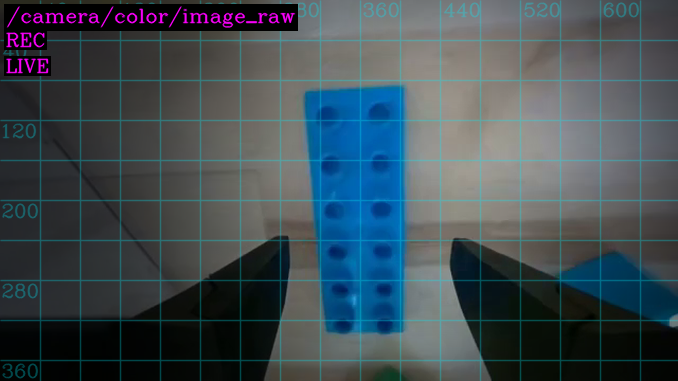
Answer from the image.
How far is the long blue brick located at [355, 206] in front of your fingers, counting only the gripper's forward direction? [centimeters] Approximately 1.4 centimeters
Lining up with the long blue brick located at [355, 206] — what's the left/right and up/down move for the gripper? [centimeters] 0.5 centimeters left / 0.9 centimeters up
